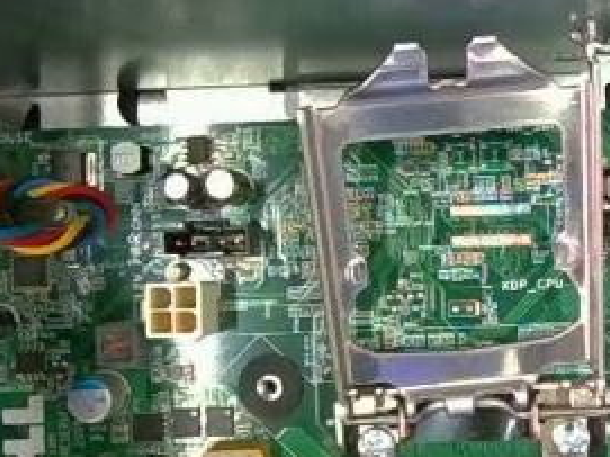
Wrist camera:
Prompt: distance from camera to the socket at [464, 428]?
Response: 15.9 cm.

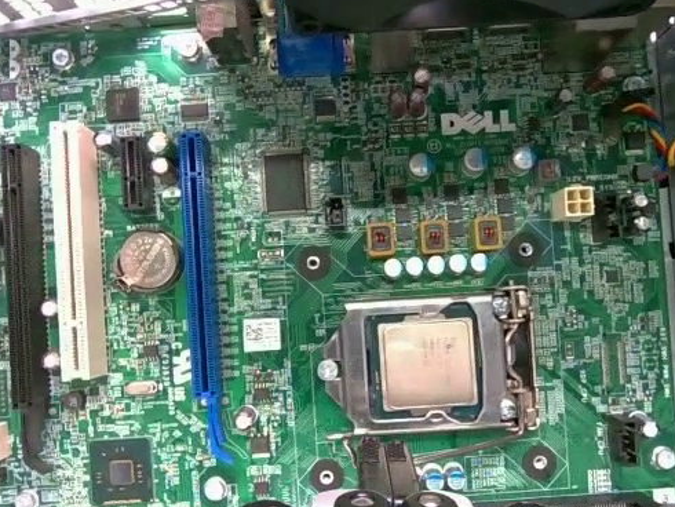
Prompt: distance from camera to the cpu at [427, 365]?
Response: 18.3 cm.

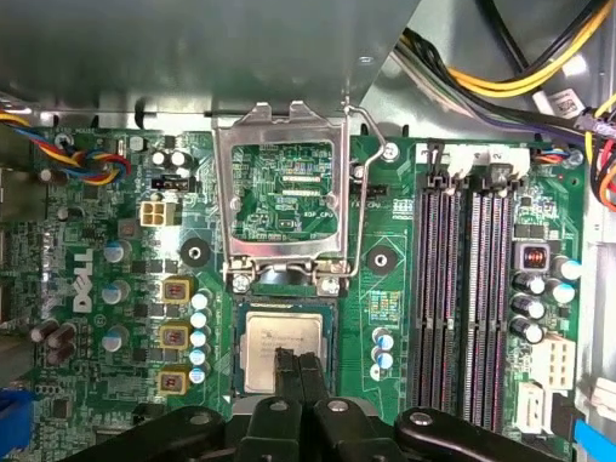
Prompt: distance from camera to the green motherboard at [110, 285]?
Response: 18.9 cm.

